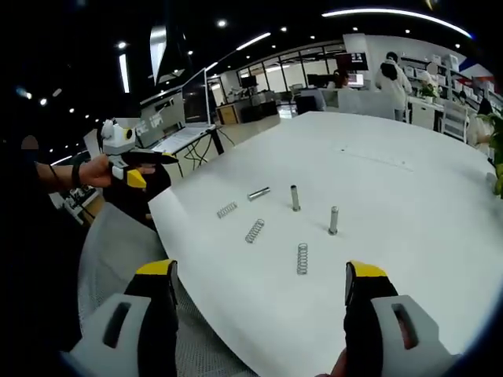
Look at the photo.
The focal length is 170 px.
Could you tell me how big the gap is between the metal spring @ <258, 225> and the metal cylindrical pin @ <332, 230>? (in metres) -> Roughly 0.130 meters.
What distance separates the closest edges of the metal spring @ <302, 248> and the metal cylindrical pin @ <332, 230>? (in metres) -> Roughly 0.048 meters.
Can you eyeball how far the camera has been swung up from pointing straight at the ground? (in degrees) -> Roughly 58°.
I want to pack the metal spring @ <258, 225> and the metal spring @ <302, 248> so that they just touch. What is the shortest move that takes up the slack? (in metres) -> Roughly 0.085 meters.
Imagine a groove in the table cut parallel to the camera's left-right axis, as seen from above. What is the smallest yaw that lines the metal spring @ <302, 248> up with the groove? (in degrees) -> Roughly 78°.
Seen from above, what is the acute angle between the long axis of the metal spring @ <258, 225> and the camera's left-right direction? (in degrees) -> Roughly 59°.
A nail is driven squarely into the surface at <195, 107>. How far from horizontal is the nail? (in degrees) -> Roughly 12°.
